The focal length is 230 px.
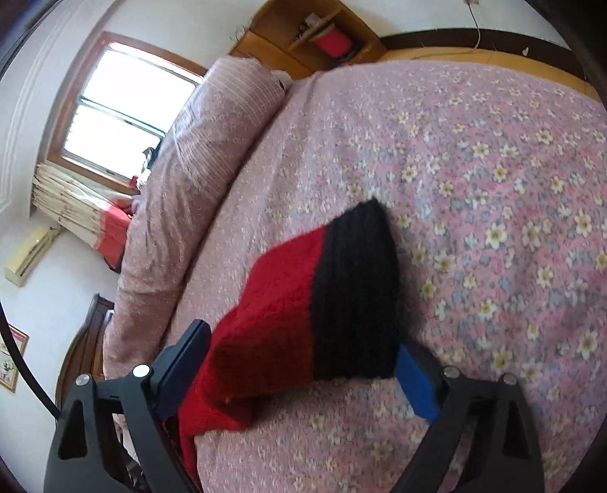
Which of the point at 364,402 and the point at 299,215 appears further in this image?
the point at 299,215

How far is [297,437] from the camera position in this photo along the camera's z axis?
0.12 m

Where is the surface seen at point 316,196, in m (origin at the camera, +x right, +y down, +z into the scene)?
(0.020, -0.052, 0.189)

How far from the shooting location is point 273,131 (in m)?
0.35

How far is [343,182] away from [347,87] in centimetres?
15.3

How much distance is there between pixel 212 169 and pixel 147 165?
2121 millimetres

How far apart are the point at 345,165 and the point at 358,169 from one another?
1.7cm

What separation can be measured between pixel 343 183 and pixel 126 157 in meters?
2.84

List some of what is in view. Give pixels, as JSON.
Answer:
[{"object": "window", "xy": [117, 102]}, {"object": "pink flowered sheet", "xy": [493, 189]}]

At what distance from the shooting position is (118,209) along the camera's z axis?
6.322 ft

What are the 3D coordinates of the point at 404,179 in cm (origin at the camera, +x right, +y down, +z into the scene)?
(6.7, -4.8, 12.2)

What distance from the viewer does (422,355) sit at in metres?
0.08

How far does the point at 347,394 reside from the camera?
11.1 centimetres

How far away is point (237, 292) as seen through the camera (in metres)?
0.26

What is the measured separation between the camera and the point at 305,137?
237mm

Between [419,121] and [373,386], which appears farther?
[419,121]

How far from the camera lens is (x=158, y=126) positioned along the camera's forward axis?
1896mm

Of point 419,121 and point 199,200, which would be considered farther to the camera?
point 199,200
